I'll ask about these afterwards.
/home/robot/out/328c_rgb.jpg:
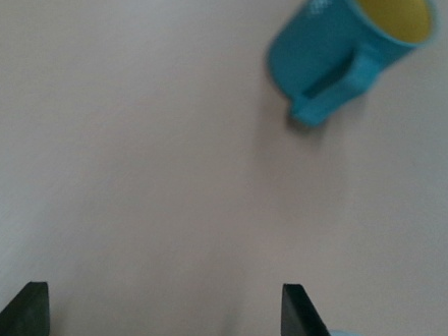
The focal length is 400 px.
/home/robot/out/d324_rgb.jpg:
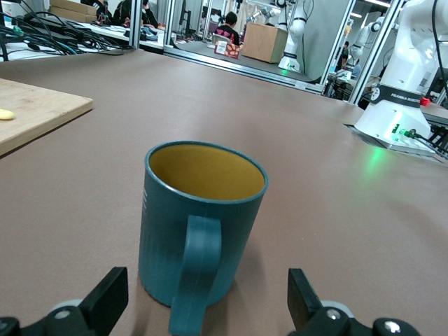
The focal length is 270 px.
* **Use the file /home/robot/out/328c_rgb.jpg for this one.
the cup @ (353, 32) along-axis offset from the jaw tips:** 8.9 centimetres.
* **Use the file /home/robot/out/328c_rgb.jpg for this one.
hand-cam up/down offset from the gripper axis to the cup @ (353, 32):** Up 12.3 centimetres.
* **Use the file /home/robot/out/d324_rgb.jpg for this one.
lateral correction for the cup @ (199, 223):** Left 0.3 centimetres.
